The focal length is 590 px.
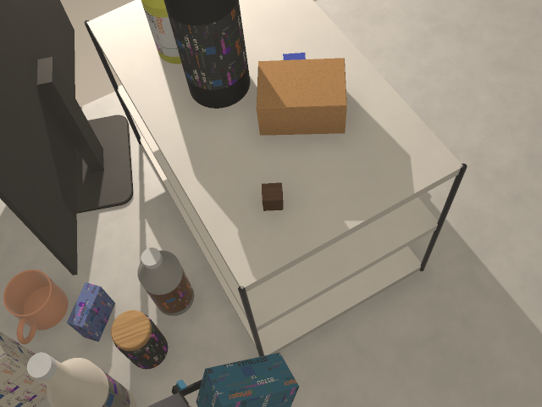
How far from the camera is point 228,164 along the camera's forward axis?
2.537ft

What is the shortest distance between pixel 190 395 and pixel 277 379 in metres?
0.177

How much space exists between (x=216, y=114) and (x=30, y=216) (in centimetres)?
29.6

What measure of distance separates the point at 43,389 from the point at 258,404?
366mm

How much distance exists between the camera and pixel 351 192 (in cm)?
74.2

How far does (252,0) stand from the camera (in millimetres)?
917

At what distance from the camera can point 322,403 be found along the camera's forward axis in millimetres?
942

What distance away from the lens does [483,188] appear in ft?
3.640

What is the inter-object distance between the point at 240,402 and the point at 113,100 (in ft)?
2.418

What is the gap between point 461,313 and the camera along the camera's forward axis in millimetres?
999

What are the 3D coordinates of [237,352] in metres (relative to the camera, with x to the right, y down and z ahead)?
(-0.056, 0.250, 0.989)

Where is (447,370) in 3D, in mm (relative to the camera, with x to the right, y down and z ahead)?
(281, 267, 955)

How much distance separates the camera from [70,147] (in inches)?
41.84

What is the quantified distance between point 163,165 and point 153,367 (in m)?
0.337

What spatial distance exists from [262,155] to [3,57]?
1.303 feet

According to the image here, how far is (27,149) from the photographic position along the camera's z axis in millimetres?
846

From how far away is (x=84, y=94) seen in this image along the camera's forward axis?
2142mm

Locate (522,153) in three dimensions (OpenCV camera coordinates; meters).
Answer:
(0.476, -0.094, 1.140)
